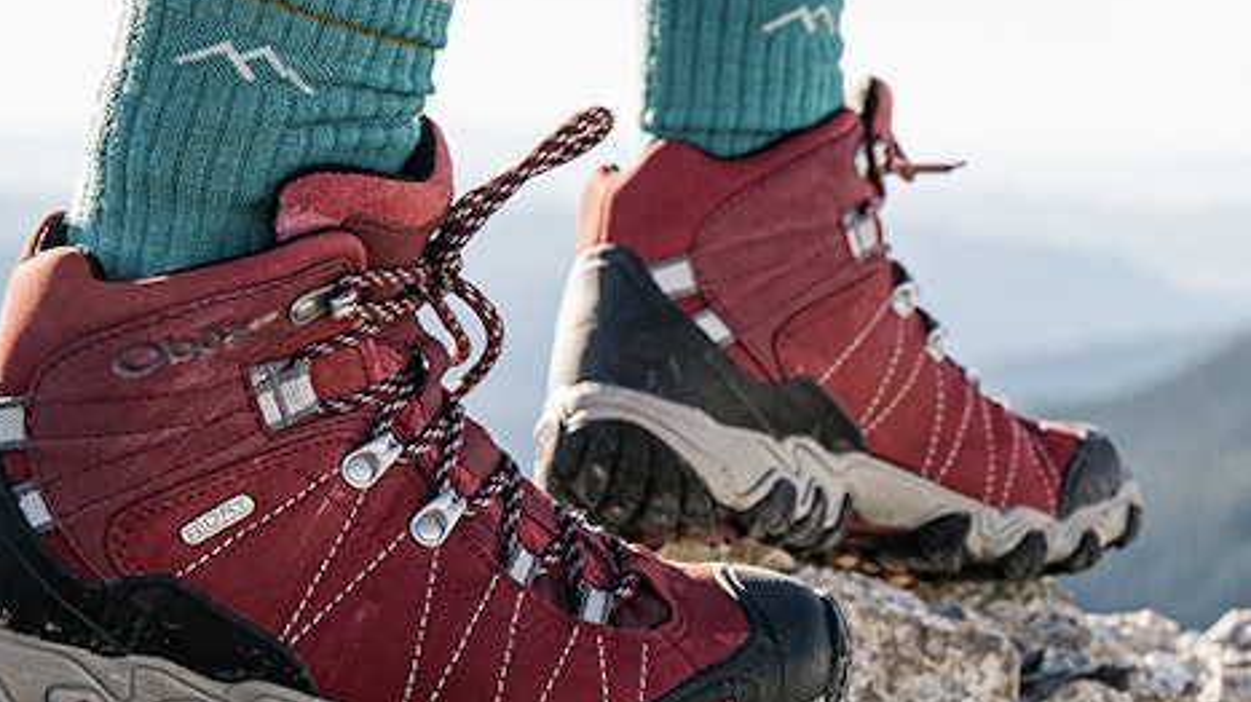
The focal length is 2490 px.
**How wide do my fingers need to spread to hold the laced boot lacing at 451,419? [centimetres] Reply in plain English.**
To fit around the laced boot lacing at 451,419, the fingers should spread 5.1 cm.

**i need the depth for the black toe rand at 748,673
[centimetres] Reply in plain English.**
The depth at the black toe rand at 748,673 is 71.7 cm.

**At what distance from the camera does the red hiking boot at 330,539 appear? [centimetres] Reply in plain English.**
The picture puts the red hiking boot at 330,539 at a depth of 69.9 cm.

